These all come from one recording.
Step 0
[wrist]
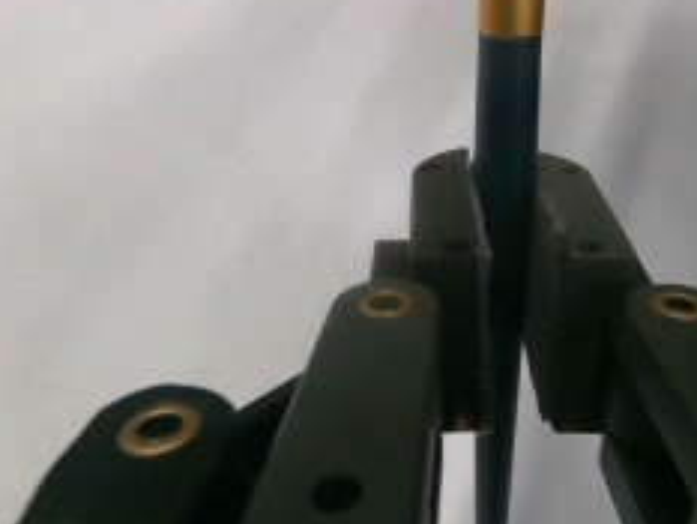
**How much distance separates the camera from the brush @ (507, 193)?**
The depth is 9 centimetres.

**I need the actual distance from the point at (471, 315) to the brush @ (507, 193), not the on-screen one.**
Estimated: 2 centimetres.

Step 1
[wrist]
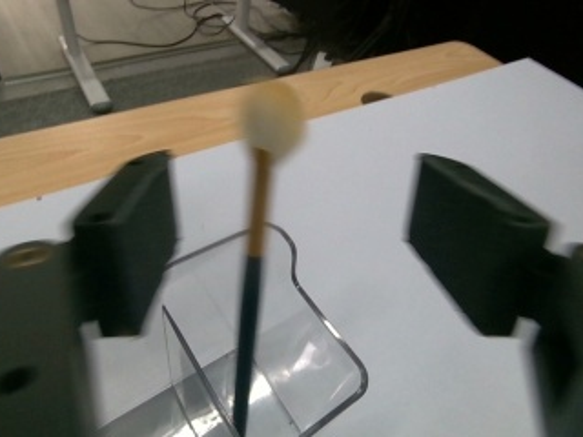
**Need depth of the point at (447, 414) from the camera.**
Somewhere near 21 centimetres.

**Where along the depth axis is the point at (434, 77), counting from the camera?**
Its depth is about 50 centimetres.

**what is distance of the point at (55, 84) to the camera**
Estimated at 132 centimetres.

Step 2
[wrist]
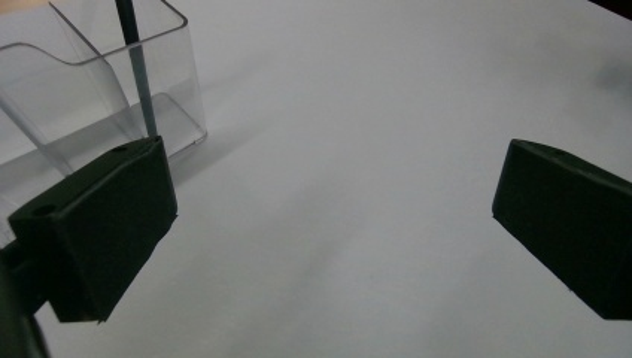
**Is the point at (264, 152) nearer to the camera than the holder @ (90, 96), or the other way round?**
The holder @ (90, 96) is nearer the lens.

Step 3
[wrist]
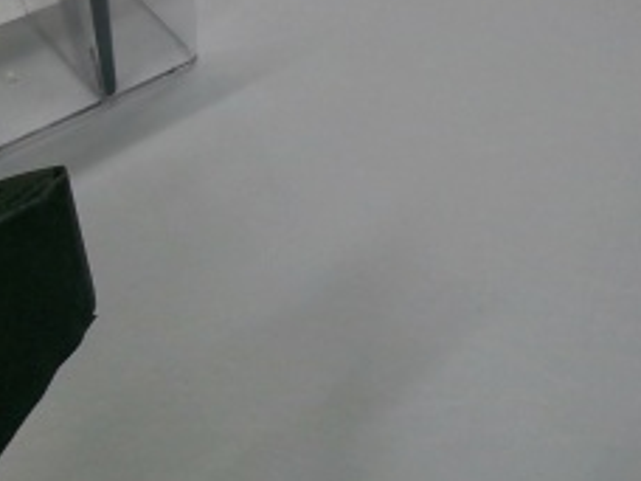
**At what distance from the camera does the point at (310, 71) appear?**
25 centimetres.

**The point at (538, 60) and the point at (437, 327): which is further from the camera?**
The point at (538, 60) is further away.

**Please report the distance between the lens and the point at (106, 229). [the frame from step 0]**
20 centimetres or so.

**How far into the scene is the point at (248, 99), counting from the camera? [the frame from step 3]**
The camera is 24 centimetres from the point at (248, 99).

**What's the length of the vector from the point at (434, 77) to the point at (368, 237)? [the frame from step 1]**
My estimate is 32 centimetres.

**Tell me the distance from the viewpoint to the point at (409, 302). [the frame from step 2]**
Around 18 centimetres.

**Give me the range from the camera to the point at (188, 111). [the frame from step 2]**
Roughly 20 centimetres.

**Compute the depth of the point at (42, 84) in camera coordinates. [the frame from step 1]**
About 131 centimetres from the camera.

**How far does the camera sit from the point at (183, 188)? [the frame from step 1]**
Its depth is about 28 centimetres.

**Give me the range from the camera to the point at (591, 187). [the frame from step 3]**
The point at (591, 187) sits about 23 centimetres away.

